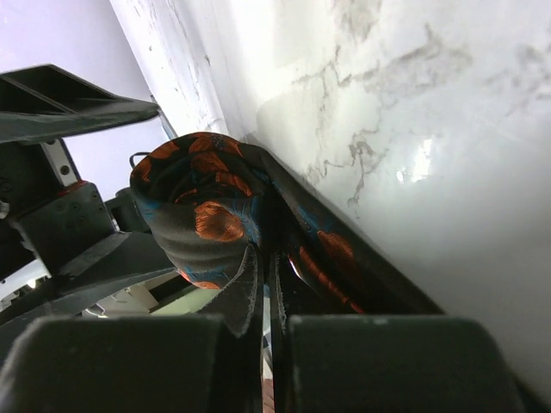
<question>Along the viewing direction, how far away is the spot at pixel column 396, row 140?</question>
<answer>6.1 centimetres</answer>
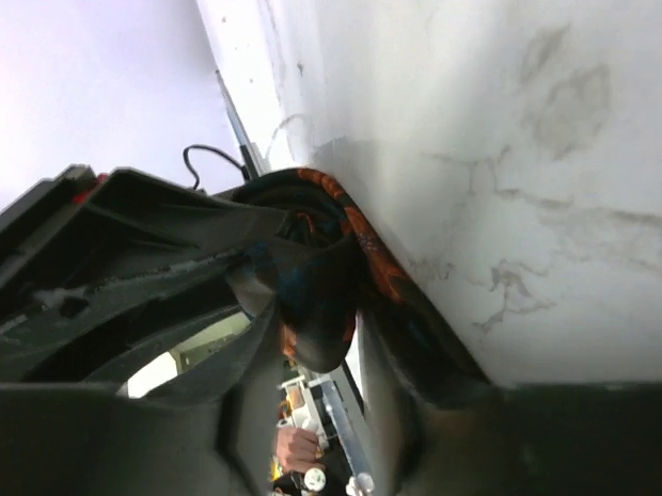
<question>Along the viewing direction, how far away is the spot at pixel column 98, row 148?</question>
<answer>75.6 centimetres</answer>
